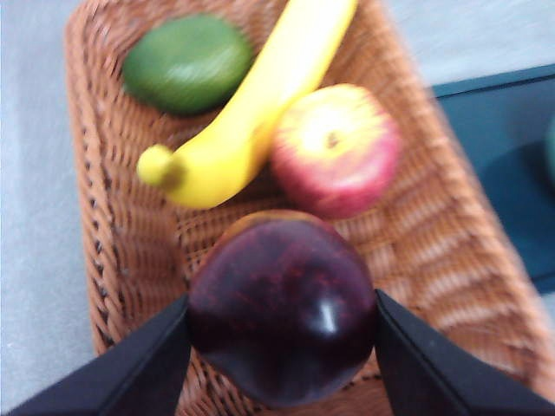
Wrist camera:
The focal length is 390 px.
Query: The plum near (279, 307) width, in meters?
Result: That'd be about 0.050 m.
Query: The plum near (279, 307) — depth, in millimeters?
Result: The plum near (279, 307) sits about 94 mm away.
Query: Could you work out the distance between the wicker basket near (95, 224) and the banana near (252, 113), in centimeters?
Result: Roughly 10.1 cm.
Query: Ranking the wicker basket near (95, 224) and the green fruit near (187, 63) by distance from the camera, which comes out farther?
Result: The green fruit is further away.
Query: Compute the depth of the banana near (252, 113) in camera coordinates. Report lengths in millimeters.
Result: Looks like 223 mm.
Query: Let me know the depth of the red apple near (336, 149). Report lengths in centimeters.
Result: Maybe 19.5 cm.
